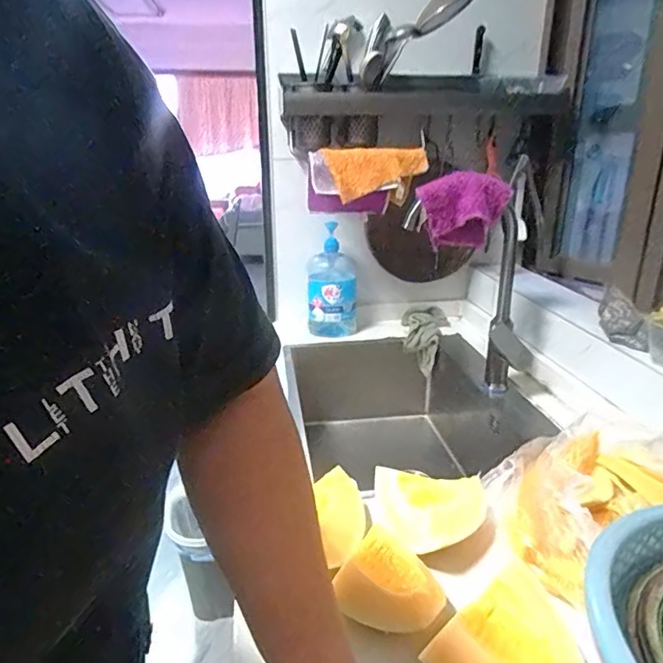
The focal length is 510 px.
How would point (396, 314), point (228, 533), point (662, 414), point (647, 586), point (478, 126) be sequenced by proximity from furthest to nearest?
point (396, 314) > point (478, 126) > point (662, 414) > point (647, 586) > point (228, 533)

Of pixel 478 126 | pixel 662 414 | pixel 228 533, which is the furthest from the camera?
pixel 478 126

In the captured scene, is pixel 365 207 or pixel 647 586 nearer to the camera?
pixel 647 586

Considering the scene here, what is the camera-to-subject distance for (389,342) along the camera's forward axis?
51.28 inches

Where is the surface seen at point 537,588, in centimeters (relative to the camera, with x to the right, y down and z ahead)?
(19.1, 23.9, 47.8)

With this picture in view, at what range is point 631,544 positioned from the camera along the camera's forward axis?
0.451 meters

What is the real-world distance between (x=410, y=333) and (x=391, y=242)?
0.229 meters

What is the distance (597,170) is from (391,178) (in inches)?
69.68

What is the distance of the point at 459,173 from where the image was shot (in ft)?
2.836

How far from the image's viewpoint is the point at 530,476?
63.1 cm

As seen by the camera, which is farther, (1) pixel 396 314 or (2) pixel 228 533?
(1) pixel 396 314

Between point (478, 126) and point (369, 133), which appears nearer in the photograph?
point (369, 133)

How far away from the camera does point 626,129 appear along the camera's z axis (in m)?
2.065

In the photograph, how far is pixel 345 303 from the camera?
1.244m

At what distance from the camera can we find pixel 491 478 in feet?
2.146

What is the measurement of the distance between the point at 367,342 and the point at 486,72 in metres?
0.702

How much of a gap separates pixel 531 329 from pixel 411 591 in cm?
69.3

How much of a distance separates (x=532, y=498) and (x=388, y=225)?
783 mm

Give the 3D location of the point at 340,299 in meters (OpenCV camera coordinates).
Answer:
(0.022, -0.076, 1.237)

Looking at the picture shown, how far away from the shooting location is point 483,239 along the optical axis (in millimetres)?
884

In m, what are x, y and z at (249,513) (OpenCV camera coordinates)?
(-0.055, 0.123, 0.345)

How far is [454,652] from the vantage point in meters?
0.427

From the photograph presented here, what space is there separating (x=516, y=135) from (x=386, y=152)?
0.356 meters
